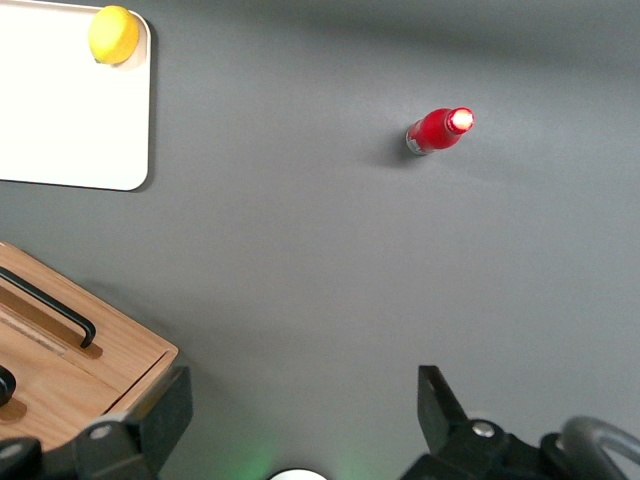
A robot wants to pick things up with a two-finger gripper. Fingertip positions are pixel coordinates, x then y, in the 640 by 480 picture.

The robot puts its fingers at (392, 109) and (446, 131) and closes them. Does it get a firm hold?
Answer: No

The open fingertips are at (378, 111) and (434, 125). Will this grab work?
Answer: No

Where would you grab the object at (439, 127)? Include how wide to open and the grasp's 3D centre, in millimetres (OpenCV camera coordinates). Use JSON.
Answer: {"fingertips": [[442, 158], [470, 96]], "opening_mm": 80, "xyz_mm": [158, -135, 460]}

